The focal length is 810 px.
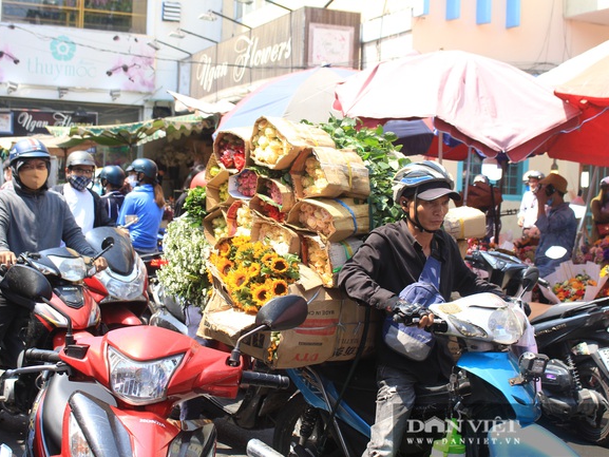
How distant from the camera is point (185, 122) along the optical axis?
54.5ft

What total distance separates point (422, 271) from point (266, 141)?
4.46 ft

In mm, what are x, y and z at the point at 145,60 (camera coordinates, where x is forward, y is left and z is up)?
(26617, 5256, 5535)

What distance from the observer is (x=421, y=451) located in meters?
4.19

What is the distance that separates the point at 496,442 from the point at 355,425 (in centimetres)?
99

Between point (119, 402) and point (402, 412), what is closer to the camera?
point (119, 402)

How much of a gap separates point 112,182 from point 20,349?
193 inches

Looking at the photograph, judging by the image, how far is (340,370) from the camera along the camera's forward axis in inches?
180

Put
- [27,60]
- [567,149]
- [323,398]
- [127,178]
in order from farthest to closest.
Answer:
[27,60], [127,178], [567,149], [323,398]

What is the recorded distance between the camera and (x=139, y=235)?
29.5ft

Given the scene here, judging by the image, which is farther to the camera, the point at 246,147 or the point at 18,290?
the point at 246,147

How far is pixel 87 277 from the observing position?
17.1 feet

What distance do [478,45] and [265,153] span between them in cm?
1202

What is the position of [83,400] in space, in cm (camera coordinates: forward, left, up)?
(288, 79, -61)

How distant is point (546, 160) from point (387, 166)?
1289 cm

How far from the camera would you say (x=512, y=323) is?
148 inches

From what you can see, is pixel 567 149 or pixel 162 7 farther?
pixel 162 7

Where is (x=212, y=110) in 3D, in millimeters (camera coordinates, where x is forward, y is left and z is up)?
(15490, 1763, 2271)

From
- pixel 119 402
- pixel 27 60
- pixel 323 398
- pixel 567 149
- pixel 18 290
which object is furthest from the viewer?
pixel 27 60

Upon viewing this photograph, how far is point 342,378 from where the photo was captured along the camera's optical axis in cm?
453

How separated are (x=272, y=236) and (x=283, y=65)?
13.9 metres

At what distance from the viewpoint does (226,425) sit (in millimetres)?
6344

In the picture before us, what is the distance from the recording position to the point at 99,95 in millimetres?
26440
